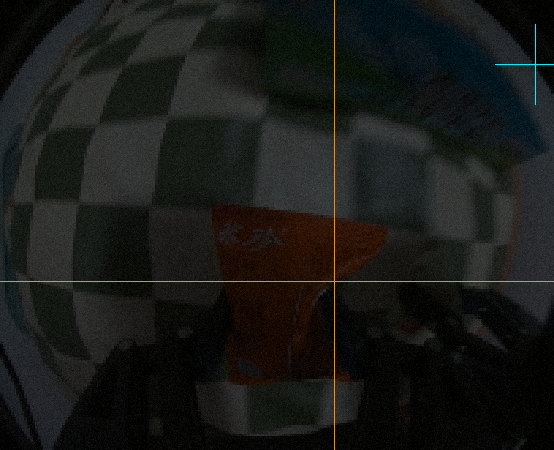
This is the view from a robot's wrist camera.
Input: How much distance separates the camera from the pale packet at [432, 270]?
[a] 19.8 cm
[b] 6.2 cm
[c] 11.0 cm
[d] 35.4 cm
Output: c
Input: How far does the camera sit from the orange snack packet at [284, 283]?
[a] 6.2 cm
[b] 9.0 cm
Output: b
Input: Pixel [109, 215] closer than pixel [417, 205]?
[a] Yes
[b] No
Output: a
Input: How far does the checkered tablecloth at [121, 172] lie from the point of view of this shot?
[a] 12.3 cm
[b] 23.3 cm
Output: a
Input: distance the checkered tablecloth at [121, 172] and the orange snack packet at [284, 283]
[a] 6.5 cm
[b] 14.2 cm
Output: b
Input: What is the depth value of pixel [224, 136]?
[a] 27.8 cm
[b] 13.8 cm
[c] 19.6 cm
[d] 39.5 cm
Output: b
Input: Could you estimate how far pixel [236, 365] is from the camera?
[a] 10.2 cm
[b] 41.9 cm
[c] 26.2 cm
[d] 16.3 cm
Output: a
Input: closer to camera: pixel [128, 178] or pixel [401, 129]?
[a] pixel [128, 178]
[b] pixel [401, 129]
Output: a
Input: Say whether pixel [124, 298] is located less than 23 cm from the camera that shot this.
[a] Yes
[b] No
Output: a
